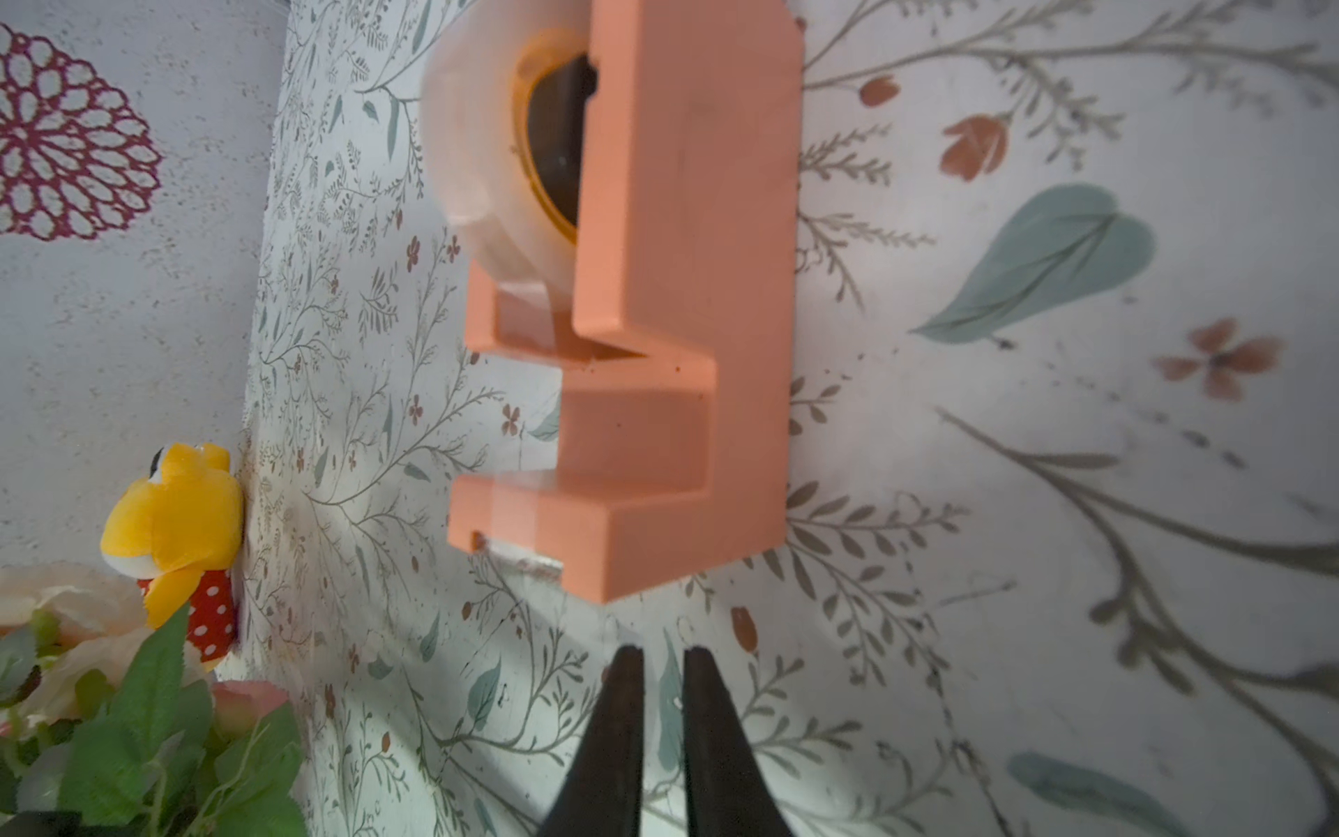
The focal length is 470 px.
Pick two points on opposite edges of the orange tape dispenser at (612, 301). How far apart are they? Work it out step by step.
Real size ≈ 6.9 cm
Edges: (467, 301), (793, 301)
Apparent size = 793 - 467 = 326 px
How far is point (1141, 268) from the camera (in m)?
0.073
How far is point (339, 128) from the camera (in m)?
0.352
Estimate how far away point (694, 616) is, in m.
0.120
